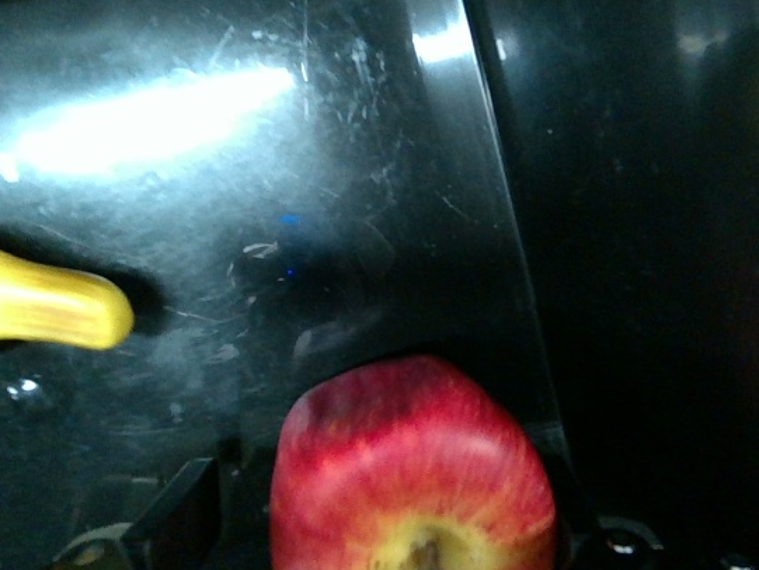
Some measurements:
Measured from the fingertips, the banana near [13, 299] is 106 mm away.
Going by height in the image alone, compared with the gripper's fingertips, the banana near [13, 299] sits higher.
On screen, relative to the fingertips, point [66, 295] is higher.
